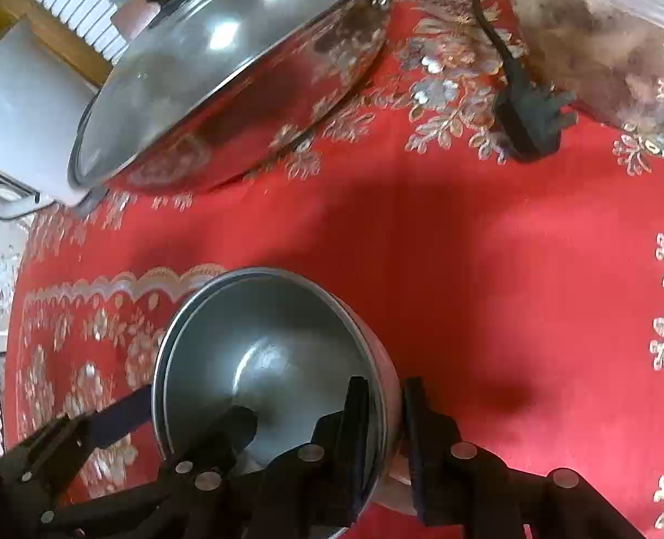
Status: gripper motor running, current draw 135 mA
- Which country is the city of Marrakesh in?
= Marrakesh is in Morocco.
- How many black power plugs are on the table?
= One plug
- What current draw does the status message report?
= 135 mA
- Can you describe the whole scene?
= A black gripper is holding the rim of a metal cup or bowl over a red cloth with a pale floral pattern. Behind it is a large red pan with a glass lid, with a white or grey container to its left. A black plug on a cord and a clear plastic bag lie towards the upper right.
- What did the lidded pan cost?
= Can't tell from the photo
- Pixel (649,196) is how far from pixel (607,126), in cm? Number only.
= 4.5
